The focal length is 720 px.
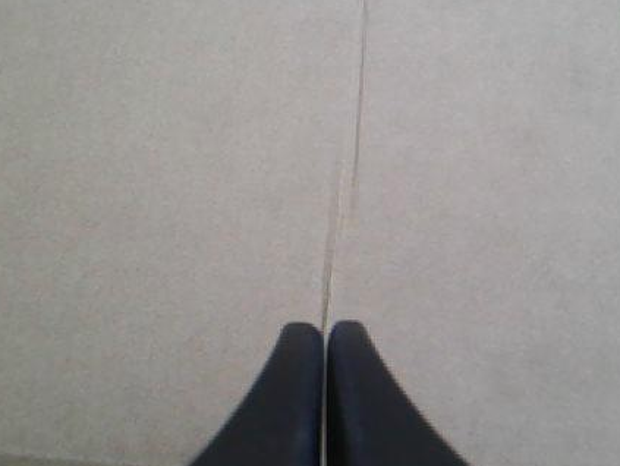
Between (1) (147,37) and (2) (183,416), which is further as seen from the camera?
(1) (147,37)

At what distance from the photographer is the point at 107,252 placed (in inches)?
9.43

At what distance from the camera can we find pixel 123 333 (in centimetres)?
23.2

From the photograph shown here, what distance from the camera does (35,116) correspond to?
0.254 metres

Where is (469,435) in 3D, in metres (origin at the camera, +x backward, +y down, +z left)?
(-0.222, 0.061, -0.048)

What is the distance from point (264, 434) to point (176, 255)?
15.9cm

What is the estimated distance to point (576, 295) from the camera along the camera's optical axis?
23.2 centimetres

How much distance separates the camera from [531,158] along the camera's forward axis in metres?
0.244

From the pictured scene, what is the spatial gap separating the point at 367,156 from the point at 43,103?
116mm

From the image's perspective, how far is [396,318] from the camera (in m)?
0.232

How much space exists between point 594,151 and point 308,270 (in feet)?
0.342

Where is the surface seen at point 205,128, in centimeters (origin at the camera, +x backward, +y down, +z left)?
(-25.1, -3.7, 3.6)

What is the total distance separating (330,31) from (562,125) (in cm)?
8.8

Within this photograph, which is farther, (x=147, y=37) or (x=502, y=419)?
(x=147, y=37)

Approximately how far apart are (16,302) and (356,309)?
10.9 cm

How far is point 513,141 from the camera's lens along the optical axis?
0.807ft

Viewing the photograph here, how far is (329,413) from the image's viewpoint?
10.4 centimetres

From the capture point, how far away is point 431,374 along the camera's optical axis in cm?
22.7

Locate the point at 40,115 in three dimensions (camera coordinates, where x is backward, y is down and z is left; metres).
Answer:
(-0.254, -0.042, 0.095)

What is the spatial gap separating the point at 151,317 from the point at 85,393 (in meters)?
0.030
